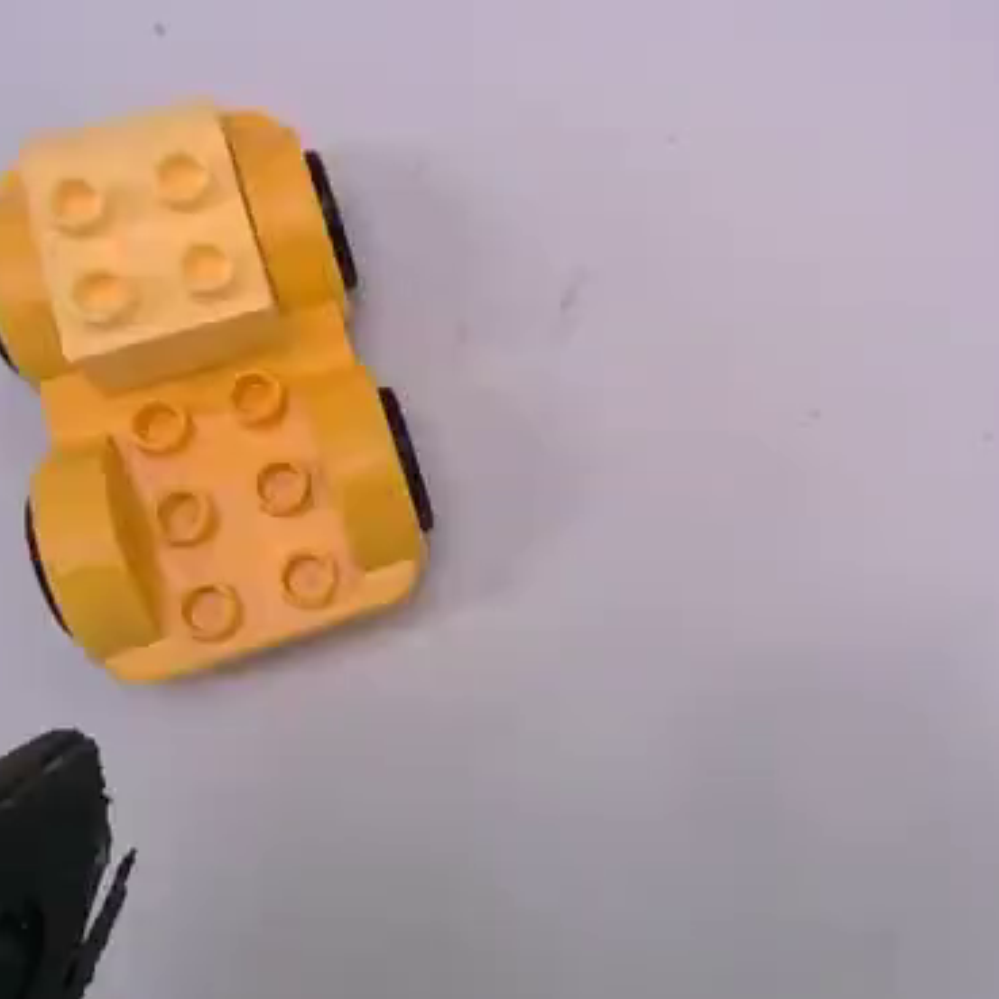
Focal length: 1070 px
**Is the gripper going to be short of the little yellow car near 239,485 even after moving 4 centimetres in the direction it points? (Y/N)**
Y

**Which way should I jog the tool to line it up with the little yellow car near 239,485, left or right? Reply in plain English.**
Measured against the claw, the little yellow car near 239,485 lies left.

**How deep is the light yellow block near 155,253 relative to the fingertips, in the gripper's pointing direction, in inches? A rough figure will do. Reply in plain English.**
The along-axis distance from the fingertips to the light yellow block near 155,253 works out to 4 inches.

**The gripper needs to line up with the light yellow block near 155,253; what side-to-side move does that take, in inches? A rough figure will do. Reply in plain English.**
To be in line with the light yellow block near 155,253, the fingertips should slide 3 inches to the left.

